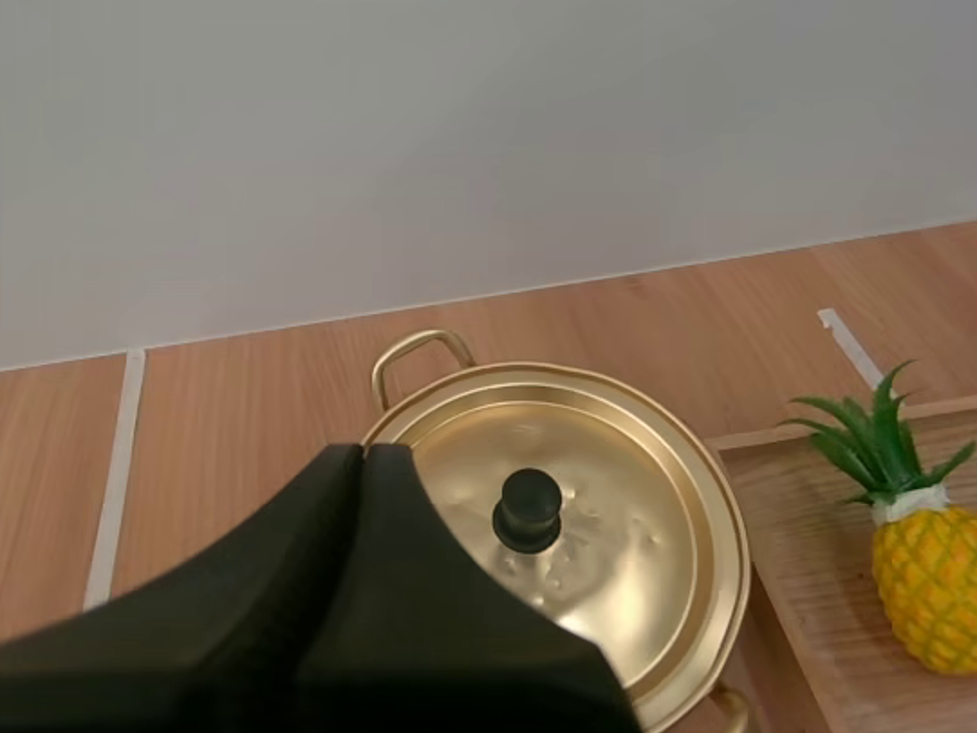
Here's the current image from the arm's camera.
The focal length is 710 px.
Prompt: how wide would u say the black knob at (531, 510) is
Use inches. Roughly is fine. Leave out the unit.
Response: 1

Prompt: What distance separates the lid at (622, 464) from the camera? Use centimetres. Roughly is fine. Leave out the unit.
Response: 31

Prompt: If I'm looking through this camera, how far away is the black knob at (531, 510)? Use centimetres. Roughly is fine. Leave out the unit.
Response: 27

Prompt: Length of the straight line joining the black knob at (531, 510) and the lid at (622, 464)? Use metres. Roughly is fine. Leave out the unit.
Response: 0.06

